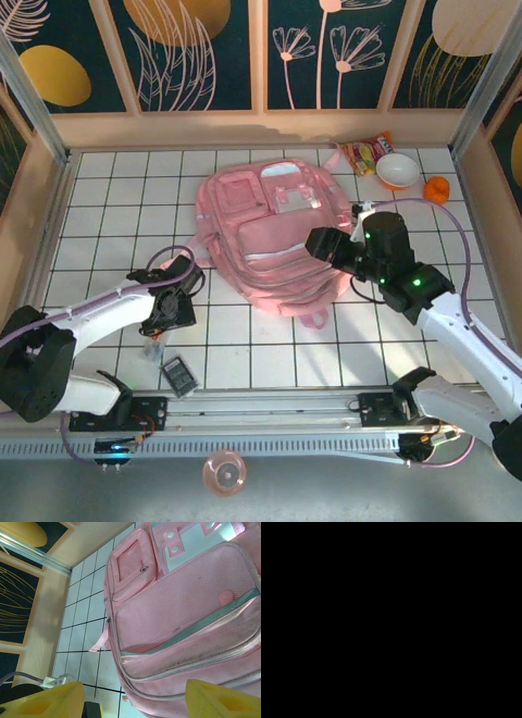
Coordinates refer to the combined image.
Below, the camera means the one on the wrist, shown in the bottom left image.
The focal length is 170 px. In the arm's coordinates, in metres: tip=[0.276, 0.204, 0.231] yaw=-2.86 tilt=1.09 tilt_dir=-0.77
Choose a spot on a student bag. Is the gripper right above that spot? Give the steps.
Student bag: pixel (185, 608)
Going straight down, the gripper lands at: (215, 693)
Offset right in the image: about -0.017 m
Offset up in the image: about 0.110 m
Image right, in the arm's axes = (cos(yaw), sin(yaw)) = (cos(-2.86), sin(-2.86)) = (-0.961, -0.278)
Image up, in the arm's axes = (-sin(yaw), cos(yaw)) = (0.278, -0.961)
Move = offset right * image right + offset up * image up = -0.017 * (-0.961, -0.278) + 0.110 * (0.278, -0.961) = (0.047, -0.101) m
New position = tip + move = (0.276, 0.204) + (0.047, -0.101) = (0.323, 0.103) m
Distance to move = sqrt(0.047^2 + (-0.101)^2) = 0.111 m
Lined up (within 0.02 m)? 0.111 >= 0.02, so no
